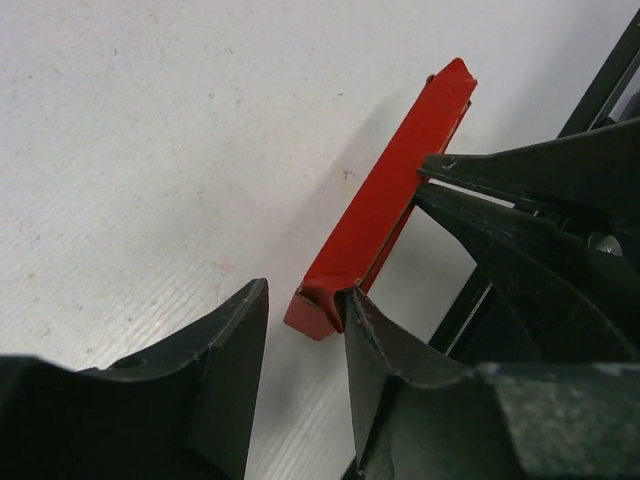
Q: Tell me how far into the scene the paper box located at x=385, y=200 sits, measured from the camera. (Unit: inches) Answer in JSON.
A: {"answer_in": 6.0}
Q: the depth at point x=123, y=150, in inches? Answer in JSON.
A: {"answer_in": 9.0}
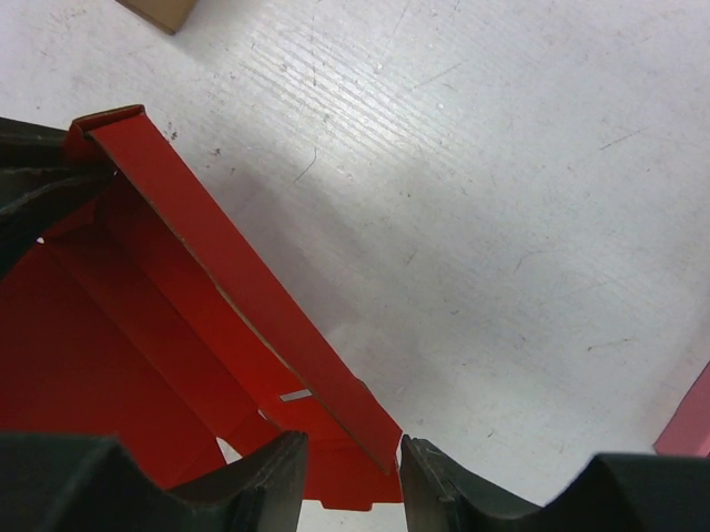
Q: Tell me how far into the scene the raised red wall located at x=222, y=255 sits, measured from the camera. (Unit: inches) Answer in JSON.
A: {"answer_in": 5.7}
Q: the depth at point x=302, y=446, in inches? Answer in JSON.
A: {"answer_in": 4.4}
